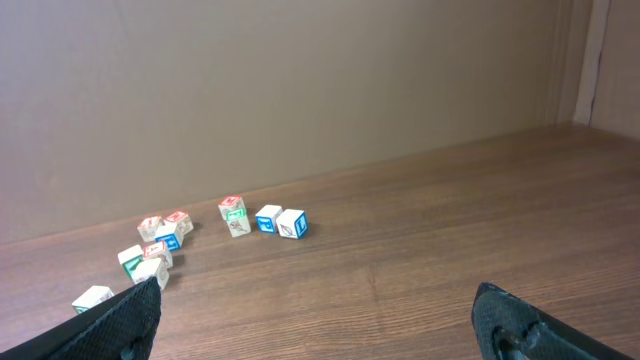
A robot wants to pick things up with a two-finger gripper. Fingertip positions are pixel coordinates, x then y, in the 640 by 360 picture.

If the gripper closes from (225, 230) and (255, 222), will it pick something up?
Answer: Yes

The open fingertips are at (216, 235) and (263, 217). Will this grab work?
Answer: Yes

